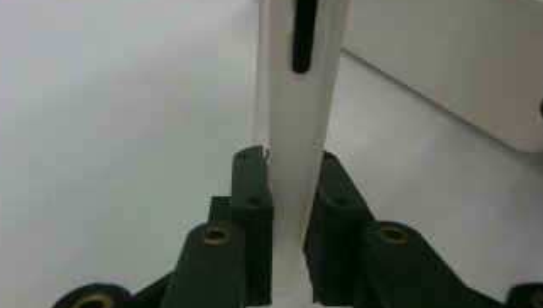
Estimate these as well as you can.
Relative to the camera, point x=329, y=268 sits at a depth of eight centimetres.
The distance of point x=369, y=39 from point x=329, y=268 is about twenty-three centimetres.
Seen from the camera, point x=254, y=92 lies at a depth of twenty-seven centimetres.
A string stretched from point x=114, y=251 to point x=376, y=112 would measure twenty centimetres.
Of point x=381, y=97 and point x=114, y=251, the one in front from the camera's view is point x=114, y=251.
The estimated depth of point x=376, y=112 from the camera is twenty-seven centimetres.
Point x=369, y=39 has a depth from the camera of twenty-eight centimetres.
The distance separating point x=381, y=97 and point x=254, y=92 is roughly ten centimetres.
